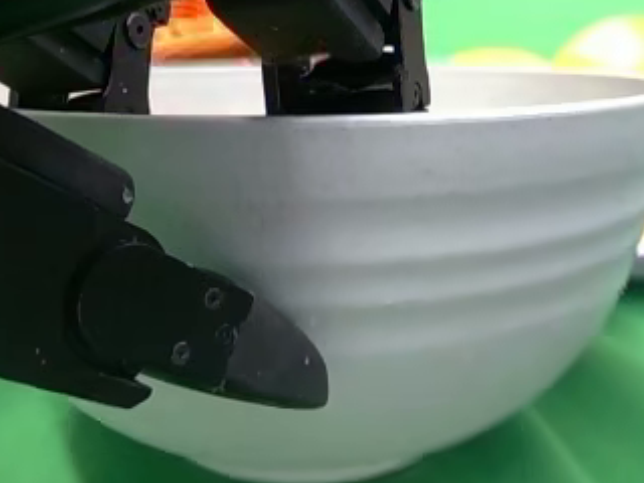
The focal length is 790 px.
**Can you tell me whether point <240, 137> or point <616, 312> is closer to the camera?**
Point <240, 137> is closer.

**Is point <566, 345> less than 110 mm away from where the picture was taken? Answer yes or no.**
No

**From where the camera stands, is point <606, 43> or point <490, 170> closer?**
Point <490, 170>, by the look of it.

